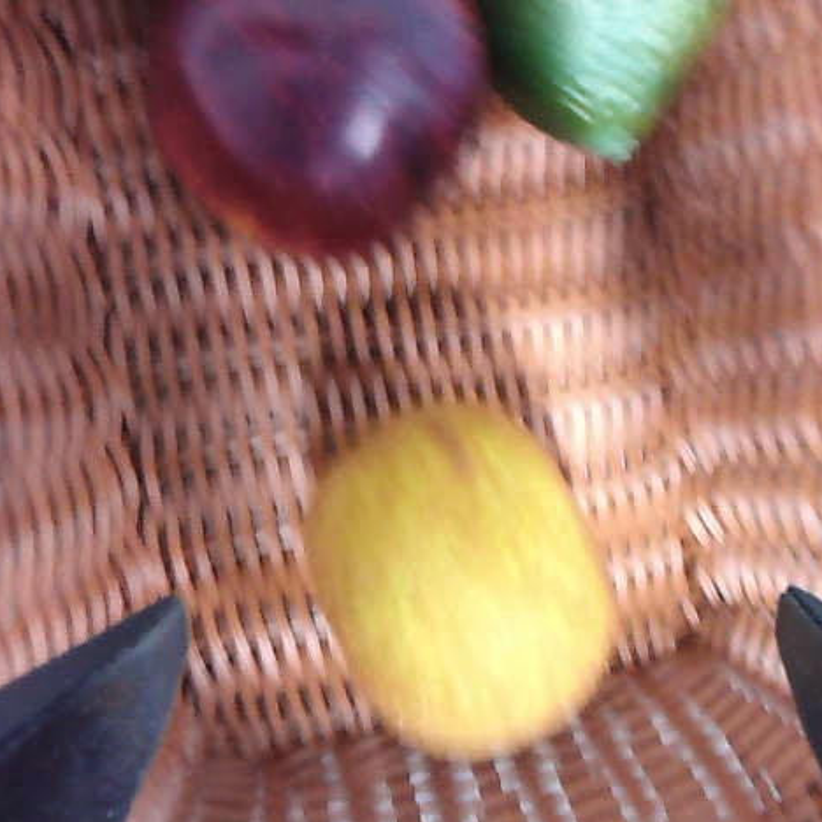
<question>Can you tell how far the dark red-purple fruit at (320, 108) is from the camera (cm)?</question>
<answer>Roughly 13.0 cm.</answer>
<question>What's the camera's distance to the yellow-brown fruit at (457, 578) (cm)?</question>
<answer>Roughly 14.9 cm.</answer>
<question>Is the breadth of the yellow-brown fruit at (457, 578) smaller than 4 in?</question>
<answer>Yes.</answer>
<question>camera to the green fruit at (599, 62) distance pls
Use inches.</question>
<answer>Roughly 5.9 in.</answer>
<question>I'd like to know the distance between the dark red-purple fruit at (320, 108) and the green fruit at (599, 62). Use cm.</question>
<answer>Roughly 5.5 cm.</answer>
